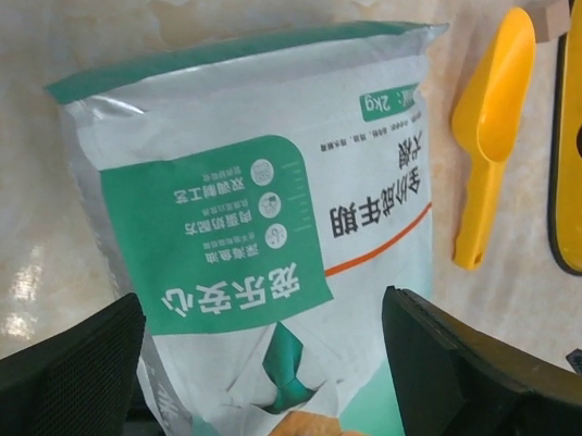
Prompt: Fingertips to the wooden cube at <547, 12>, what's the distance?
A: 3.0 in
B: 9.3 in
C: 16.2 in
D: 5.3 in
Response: C

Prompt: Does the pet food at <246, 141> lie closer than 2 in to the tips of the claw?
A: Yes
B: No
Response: B

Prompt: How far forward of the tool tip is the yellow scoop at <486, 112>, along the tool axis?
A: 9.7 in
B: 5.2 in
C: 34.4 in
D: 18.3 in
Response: A

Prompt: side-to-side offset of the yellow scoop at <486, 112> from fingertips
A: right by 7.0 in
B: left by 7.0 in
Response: A

